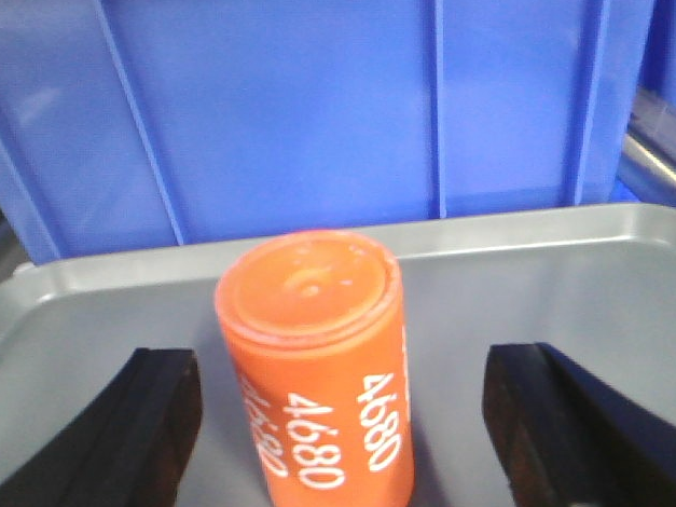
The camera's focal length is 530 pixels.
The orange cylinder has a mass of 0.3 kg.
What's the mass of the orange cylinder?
0.3 kg

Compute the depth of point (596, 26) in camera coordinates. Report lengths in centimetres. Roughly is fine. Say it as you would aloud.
Twenty-three centimetres.

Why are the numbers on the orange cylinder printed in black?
They're white, not black.

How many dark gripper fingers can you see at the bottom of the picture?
There are two dark gripper fingers.

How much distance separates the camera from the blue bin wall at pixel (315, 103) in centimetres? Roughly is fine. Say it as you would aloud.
Twenty-five centimetres.

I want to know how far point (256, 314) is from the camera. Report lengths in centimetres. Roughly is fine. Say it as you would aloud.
Twelve centimetres.

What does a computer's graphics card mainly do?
It creates the images that are shown on the screen.

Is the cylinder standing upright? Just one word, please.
Yes

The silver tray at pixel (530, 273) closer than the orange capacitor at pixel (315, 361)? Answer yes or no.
No.

